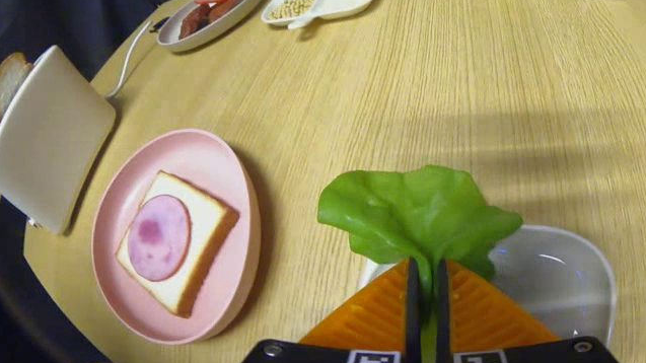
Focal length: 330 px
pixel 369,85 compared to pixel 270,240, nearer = pixel 270,240
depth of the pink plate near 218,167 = 26.9 cm
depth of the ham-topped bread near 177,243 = 24.1 cm
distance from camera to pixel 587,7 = 21.3 cm
